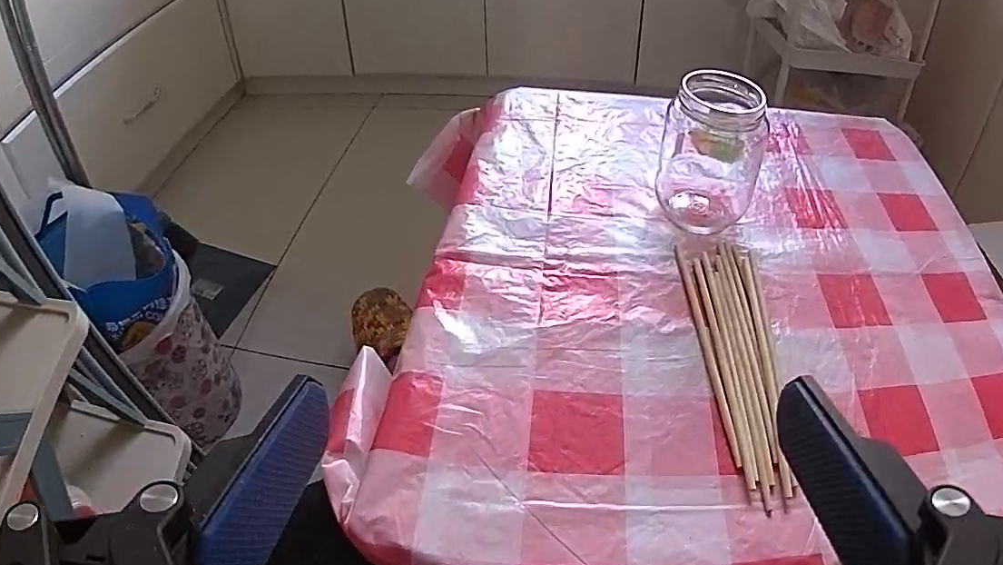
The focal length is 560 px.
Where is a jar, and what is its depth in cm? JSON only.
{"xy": [716, 127], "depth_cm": 38.5}
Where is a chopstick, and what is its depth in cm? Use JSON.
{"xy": [722, 283], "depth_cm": 40.9}
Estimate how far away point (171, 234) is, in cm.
78.2
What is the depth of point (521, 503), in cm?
27.7
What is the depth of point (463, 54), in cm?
136.3
